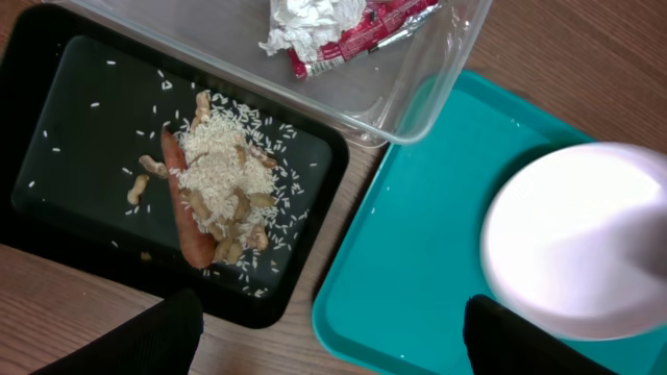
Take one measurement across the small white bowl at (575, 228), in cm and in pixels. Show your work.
Real span ~ 19.3 cm
Edges: (574, 147), (574, 338)
Span in pixels = 338 - 147 = 191 px
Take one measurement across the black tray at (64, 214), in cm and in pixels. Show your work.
Real span ~ 19.8 cm
Edges: (102, 277), (193, 67)
Span in pixels = sqrt((193 - 102)**2 + (277 - 67)**2) = 229 px
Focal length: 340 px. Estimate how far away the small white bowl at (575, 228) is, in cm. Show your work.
Distance from the camera = focal length * real span / span in pixels = 340 * 19.3 / 191 = 34.4 cm
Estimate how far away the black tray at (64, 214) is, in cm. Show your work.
Distance from the camera = focal length * real span / span in pixels = 340 * 19.8 / 229 = 29.4 cm
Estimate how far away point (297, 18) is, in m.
0.257
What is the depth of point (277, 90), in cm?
21.2
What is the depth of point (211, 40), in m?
0.296
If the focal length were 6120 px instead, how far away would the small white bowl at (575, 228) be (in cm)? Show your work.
Distance from the camera = focal length * real span / span in pixels = 6120 * 19.3 / 191 = 618.4 cm
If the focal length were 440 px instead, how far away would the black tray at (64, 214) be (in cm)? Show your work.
Distance from the camera = focal length * real span / span in pixels = 440 * 19.8 / 229 = 38.0 cm
